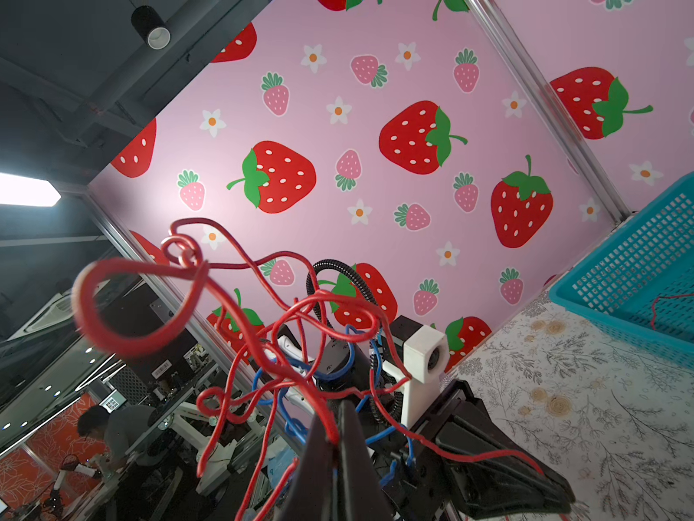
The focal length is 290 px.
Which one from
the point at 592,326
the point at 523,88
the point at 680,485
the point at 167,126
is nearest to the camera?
the point at 680,485

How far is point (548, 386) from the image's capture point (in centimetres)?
54.7

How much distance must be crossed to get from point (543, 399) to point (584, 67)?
649 millimetres

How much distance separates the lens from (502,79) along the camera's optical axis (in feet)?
2.448

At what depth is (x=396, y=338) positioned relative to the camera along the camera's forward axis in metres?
0.235

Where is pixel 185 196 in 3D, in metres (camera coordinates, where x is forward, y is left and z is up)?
(0.724, 0.412, 0.154)

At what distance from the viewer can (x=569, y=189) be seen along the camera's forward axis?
79.2cm

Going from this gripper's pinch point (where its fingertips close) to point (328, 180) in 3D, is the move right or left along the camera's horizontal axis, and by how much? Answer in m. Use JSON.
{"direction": "left", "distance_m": 0.045}

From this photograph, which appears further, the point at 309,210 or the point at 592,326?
the point at 309,210

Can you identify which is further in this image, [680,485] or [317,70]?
[317,70]

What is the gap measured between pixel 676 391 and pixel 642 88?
52.3 centimetres

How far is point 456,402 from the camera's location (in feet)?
0.838

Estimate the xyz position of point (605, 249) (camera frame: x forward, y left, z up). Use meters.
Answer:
(0.559, -0.480, 0.020)

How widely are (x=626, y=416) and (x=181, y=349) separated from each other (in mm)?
976

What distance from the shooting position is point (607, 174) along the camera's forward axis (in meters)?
0.760

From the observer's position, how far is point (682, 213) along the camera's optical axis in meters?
0.552

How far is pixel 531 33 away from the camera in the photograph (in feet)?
2.234

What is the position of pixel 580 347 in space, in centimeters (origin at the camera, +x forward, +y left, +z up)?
(56.4, -43.5, -15.2)

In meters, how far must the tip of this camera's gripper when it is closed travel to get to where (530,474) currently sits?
0.181

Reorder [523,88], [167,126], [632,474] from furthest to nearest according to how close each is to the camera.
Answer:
[523,88]
[167,126]
[632,474]

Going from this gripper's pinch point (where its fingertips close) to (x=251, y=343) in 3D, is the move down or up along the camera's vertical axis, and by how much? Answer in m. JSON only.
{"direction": "up", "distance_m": 0.023}

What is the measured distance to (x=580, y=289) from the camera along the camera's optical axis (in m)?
0.562

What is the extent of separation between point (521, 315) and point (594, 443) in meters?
0.330

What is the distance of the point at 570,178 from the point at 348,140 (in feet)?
1.949

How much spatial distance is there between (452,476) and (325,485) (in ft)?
0.714

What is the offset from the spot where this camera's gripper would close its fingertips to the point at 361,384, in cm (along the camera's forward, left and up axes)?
(20.1, -1.8, -6.7)

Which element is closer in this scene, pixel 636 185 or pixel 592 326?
pixel 592 326
